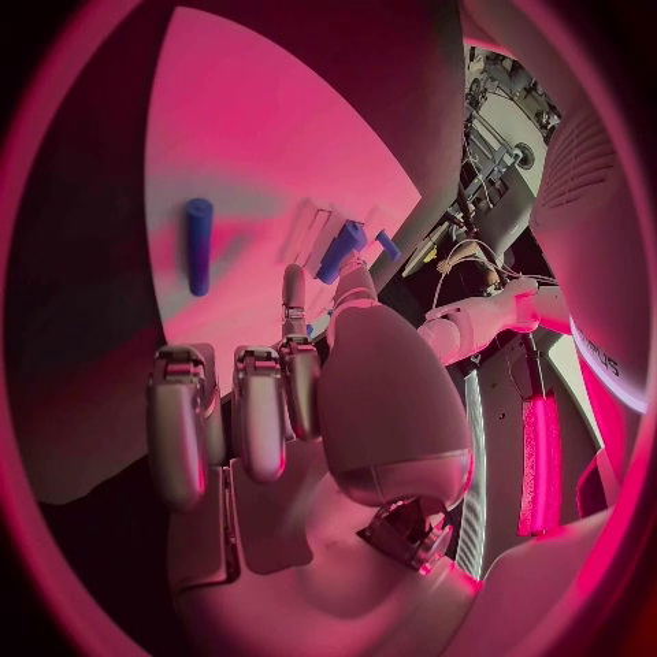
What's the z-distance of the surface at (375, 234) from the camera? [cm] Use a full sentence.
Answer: From where the picture was taken, the surface at (375, 234) is about 26.2 centimetres away.
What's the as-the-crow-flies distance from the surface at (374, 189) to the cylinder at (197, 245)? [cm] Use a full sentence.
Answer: The straight-line distance between the surface at (374, 189) and the cylinder at (197, 245) is 17.7 centimetres.
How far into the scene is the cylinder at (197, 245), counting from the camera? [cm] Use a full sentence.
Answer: The camera is separated from the cylinder at (197, 245) by 7.8 centimetres.
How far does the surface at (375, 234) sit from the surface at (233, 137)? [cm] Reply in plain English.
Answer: Straight-line distance, the surface at (233, 137) to the surface at (375, 234): 23.6 centimetres.
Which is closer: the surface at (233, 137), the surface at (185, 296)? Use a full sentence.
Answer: Of the surface at (233, 137) and the surface at (185, 296), the camera is closer to the surface at (233, 137).
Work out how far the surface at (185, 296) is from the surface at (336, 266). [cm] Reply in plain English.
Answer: Straight-line distance, the surface at (185, 296) to the surface at (336, 266): 13.6 centimetres.
